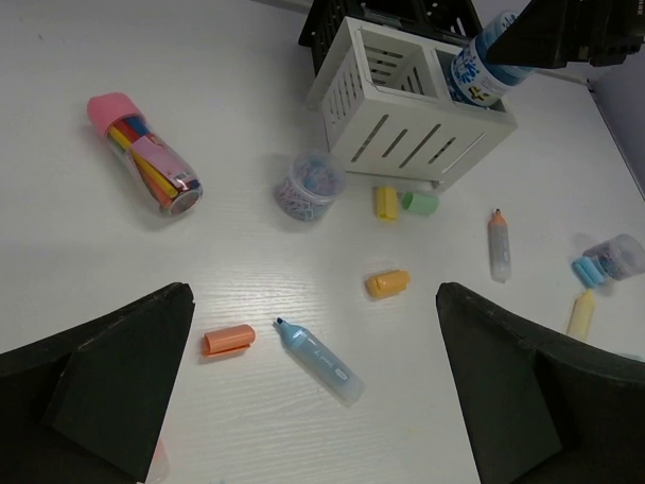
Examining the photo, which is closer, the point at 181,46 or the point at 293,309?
the point at 293,309

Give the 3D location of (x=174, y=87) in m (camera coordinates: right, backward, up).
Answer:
(-0.161, -0.453, 0.168)

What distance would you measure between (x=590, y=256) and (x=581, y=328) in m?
0.11

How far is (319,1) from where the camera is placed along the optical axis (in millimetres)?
496

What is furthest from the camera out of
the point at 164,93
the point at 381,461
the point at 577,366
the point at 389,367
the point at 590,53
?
the point at 164,93

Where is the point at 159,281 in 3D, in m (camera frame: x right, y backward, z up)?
(-0.141, -0.362, -0.035)

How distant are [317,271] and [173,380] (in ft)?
0.96

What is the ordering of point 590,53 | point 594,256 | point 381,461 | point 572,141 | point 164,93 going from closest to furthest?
point 590,53, point 381,461, point 164,93, point 594,256, point 572,141

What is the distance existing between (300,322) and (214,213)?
0.441ft

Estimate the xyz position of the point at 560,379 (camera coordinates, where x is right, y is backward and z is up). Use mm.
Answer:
(41, -70, -24)

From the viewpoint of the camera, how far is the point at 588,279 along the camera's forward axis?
0.56 m

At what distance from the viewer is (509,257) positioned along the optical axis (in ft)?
1.71

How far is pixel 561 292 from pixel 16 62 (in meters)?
0.67

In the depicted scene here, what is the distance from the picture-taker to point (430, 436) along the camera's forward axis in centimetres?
39.4

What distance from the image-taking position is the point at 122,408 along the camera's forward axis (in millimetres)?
103

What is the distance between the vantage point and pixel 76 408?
0.282ft

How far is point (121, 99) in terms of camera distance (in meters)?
0.38

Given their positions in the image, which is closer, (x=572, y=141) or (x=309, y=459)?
(x=309, y=459)

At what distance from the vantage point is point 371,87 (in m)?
0.37

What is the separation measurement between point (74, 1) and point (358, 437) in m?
0.54

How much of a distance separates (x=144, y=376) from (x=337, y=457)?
0.949 ft

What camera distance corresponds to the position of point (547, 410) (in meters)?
0.07

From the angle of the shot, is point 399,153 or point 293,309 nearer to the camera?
point 293,309
